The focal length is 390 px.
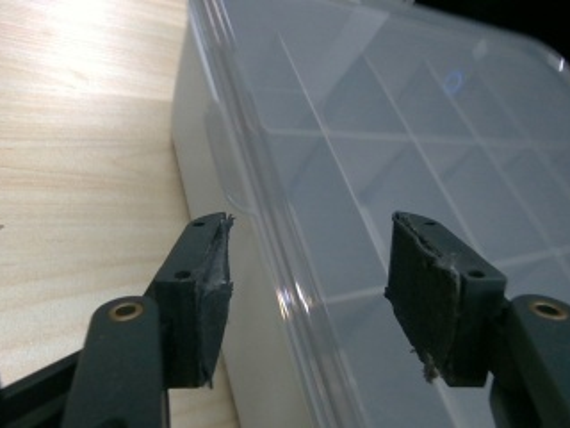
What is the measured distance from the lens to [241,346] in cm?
14.5

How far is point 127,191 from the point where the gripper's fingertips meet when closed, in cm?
12.1

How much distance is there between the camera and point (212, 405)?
0.160 m

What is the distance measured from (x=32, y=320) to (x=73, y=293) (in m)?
0.017

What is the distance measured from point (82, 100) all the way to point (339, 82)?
0.142 m

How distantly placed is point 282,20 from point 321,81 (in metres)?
0.038

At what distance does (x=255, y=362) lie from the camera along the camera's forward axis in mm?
136

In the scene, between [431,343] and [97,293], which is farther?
[97,293]

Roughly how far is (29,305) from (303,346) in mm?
119

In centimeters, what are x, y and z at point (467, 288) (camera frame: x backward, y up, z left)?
(-7.1, -1.4, -3.4)

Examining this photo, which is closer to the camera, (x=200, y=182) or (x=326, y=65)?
(x=200, y=182)

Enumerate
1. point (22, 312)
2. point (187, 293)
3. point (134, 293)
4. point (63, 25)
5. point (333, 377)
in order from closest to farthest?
point (187, 293) → point (333, 377) → point (22, 312) → point (134, 293) → point (63, 25)

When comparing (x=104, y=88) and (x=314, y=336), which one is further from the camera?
(x=104, y=88)

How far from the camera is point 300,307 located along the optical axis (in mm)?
103

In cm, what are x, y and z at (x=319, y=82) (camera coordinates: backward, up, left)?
(-21.0, 7.1, -1.9)

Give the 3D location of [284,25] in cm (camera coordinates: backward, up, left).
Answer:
(-20.6, 10.0, 0.0)

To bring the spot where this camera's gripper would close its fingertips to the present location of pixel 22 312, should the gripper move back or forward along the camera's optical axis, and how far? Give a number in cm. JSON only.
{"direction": "forward", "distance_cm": 3.5}

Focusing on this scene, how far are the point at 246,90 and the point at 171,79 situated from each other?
140 millimetres

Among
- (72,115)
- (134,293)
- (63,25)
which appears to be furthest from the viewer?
(63,25)

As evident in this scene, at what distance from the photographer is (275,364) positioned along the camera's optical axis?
0.405ft

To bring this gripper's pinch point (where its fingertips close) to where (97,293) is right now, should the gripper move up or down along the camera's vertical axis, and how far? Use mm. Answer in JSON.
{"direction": "down", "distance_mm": 26}

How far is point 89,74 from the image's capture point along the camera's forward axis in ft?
0.727

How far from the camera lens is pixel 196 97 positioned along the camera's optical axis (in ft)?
0.590

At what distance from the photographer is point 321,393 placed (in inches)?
3.70

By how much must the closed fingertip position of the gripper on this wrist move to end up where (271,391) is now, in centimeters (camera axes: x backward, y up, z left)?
(-1.5, -5.2, 1.3)

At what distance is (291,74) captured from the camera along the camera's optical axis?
202 mm
